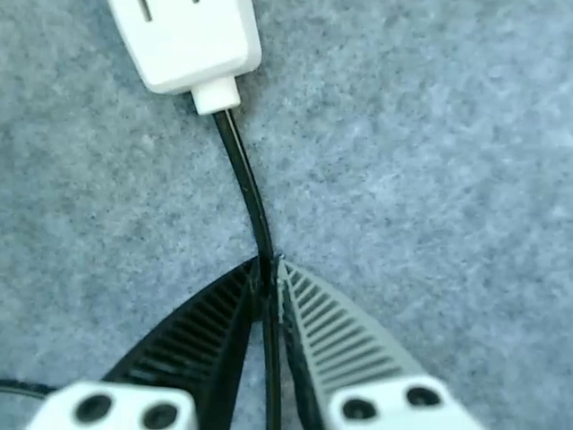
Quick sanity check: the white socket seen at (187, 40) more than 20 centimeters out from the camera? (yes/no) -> no
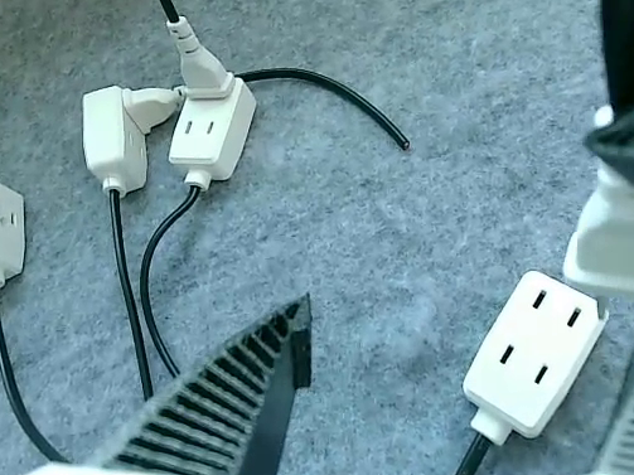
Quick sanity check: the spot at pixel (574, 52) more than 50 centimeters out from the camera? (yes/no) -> no
